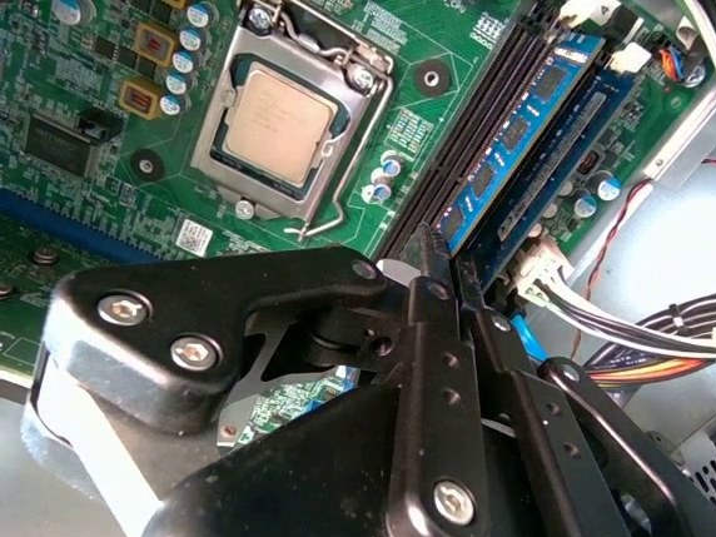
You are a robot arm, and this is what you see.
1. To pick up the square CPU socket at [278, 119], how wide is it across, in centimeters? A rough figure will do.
3
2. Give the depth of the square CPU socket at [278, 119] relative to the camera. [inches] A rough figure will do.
6
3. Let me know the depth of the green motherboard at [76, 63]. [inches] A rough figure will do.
6
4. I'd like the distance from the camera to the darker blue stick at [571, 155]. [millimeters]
148
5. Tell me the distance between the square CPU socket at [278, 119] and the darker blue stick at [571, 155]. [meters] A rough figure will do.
0.09
